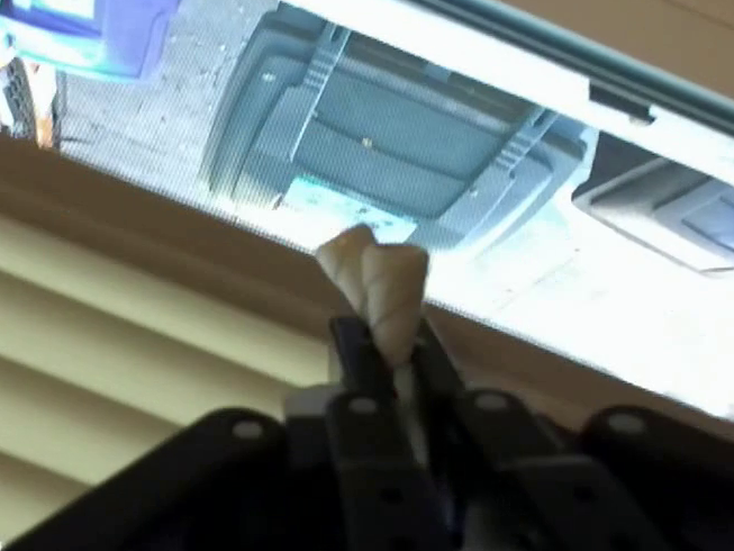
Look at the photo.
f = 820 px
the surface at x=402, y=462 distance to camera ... 0.108m
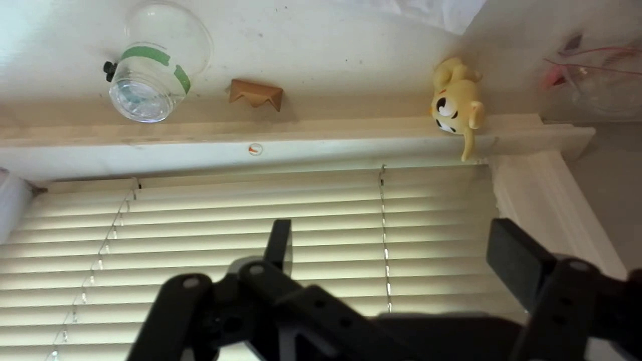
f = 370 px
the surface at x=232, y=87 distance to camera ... 0.452m
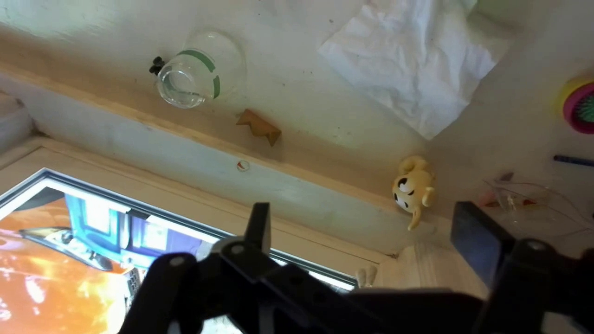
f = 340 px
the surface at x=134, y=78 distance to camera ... 0.511m
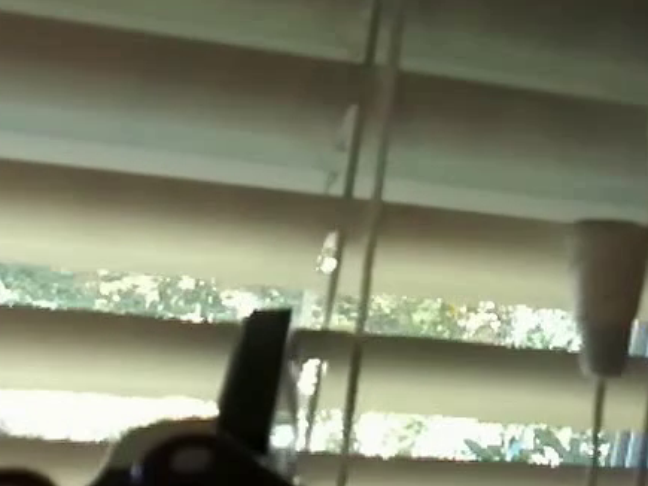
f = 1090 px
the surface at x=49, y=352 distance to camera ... 0.160m
